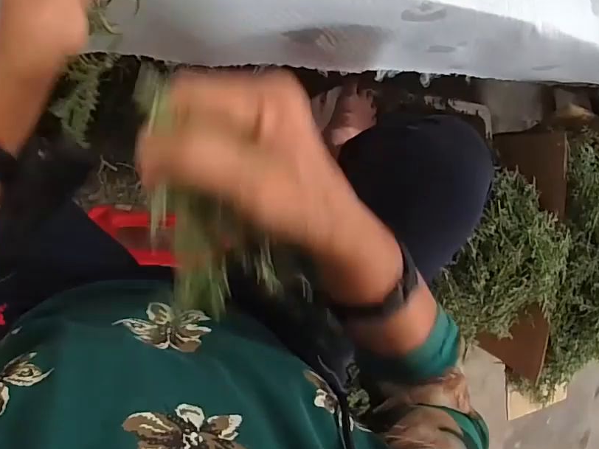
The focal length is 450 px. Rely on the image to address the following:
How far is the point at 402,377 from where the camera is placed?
33.9 cm

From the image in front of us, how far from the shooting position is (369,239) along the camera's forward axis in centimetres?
24.8

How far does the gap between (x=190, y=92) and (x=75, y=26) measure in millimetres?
99

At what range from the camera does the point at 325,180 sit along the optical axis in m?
0.212

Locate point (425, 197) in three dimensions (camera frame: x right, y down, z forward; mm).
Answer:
(120, -25, 417)

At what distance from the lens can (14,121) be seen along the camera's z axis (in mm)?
217

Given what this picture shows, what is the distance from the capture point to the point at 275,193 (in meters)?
0.193

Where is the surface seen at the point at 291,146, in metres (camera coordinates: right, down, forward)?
(-0.003, -0.033, 0.194)

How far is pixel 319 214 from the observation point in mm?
213

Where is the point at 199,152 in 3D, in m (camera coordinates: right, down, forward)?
(-0.040, -0.030, 0.180)

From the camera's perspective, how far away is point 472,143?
0.422m

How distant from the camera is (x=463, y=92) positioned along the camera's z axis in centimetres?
133.8

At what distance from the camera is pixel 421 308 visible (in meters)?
0.310
